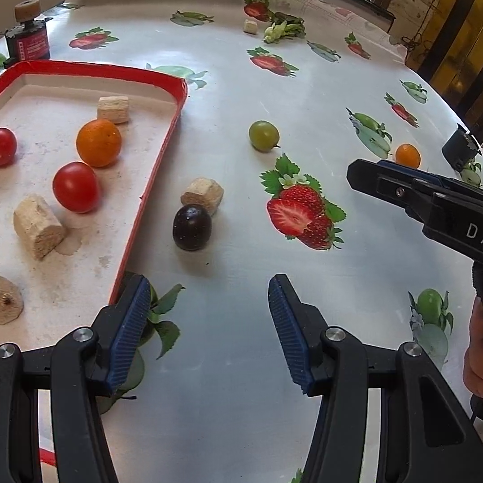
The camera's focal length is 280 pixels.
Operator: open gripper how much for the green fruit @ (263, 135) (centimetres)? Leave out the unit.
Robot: 2.8
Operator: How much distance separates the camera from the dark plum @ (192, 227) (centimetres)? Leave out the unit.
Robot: 16.4
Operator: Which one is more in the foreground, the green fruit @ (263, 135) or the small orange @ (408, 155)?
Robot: green fruit
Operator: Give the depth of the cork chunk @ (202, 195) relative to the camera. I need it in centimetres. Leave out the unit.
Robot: 17.7
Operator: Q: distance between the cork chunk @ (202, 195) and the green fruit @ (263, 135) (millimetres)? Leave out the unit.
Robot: 92
